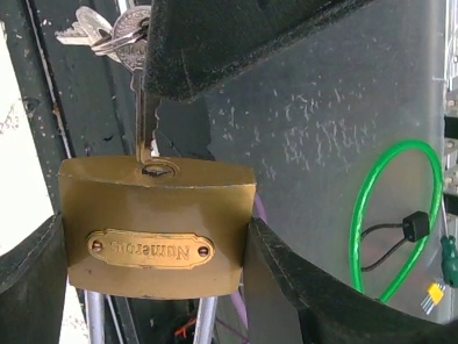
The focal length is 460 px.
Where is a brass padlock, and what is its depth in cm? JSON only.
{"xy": [157, 227], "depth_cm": 13.3}
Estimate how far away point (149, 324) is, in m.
0.409
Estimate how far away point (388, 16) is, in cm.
50.8
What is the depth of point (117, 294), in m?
0.146
